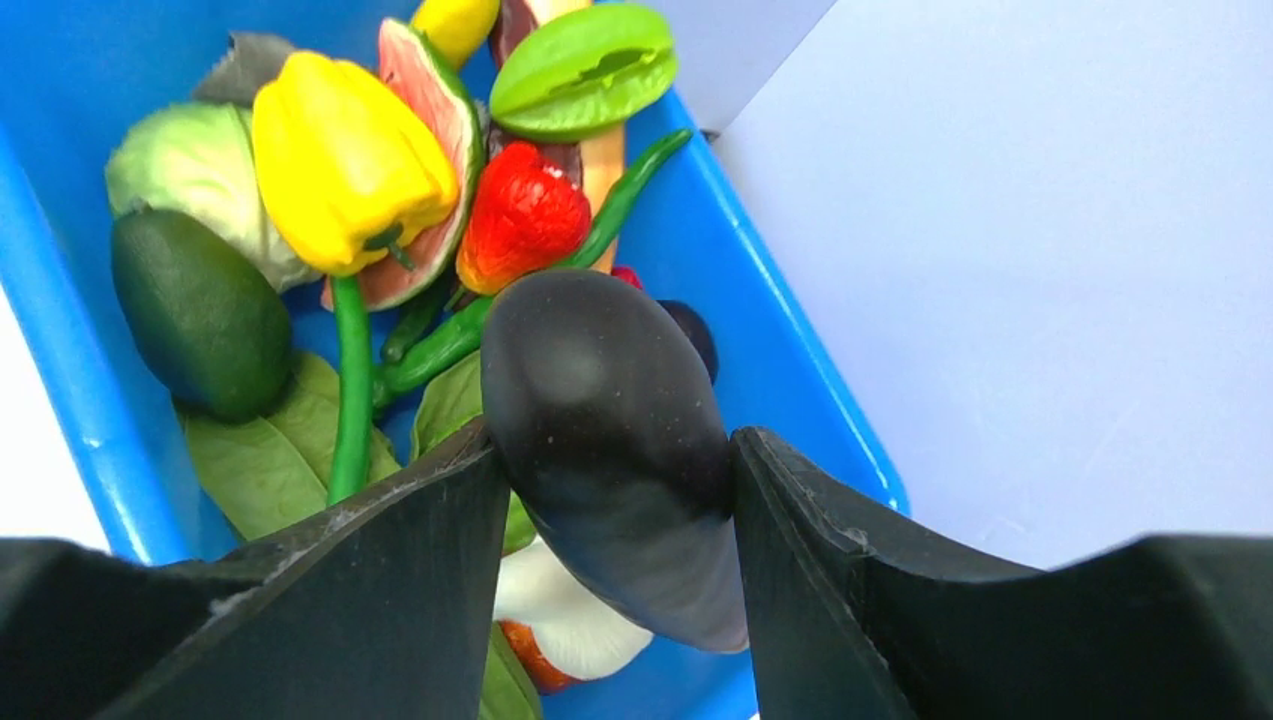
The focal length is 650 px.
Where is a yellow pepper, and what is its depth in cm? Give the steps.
Location: (356, 173)
Opposite edges: (272, 218), (404, 105)
Size in pixels = sqrt((404 - 272)**2 + (218 - 105)**2) = 174 px
Physical size ~ 7.5 cm
Distance from the camera = focal length * physical size / size in pixels = 650 * 7.5 / 174 = 28.0 cm
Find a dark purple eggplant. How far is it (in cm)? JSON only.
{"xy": [598, 401], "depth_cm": 10.6}
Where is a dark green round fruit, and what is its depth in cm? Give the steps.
Location: (204, 314)
Opposite edges: (144, 359), (249, 262)
Size in pixels = sqrt((249 - 144)**2 + (359 - 262)**2) = 143 px
Physical size ~ 5.5 cm
Distance from the camera = focal length * physical size / size in pixels = 650 * 5.5 / 143 = 25.0 cm
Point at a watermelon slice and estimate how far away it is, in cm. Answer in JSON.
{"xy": [418, 74], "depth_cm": 31.9}
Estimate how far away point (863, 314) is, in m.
0.439
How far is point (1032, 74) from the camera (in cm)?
34.7
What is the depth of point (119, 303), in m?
0.250
